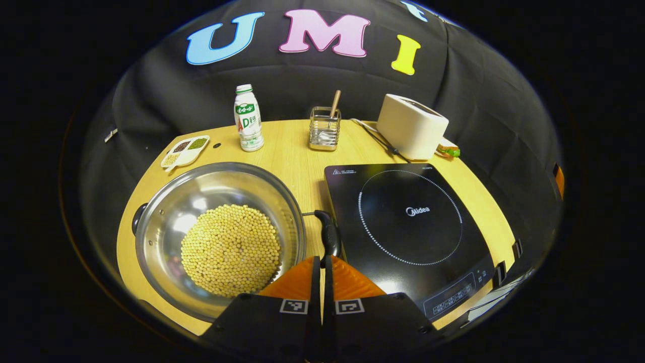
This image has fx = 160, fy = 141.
Q: How far from the camera would you say the cooktop located at 408,217 is?
a. 101mm
b. 204mm
c. 50mm
A: b.
Q: Taking depth into account, what's the distance between the spot at pixel 389,152 and the table located at 292,151?
a. 158mm
b. 477mm
c. 827mm
d. 275mm
A: d.
Q: Does the gap between the lens and the spot at pixel 389,152 exceed 270mm?
a. No
b. Yes
A: b.
Q: Calculate the distance from the cooktop located at 408,217 to the spot at pixel 287,104.
a. 5246mm
b. 635mm
c. 2595mm
d. 1284mm
A: b.
Q: So how far away from us is the table located at 292,151 in this picture?
a. 410mm
b. 230mm
A: a.
Q: What depth does the camera see the spot at pixel 368,290 at?
a. 77mm
b. 55mm
c. 39mm
A: a.
Q: Identify whichever of the spot at pixel 291,82 and the spot at pixel 368,172 lies farther from the camera.
a. the spot at pixel 368,172
b. the spot at pixel 291,82
A: b.
Q: Is the distance from the camera to the spot at pixel 423,252 greater than the distance to the spot at pixel 263,107?
a. No
b. Yes
A: a.
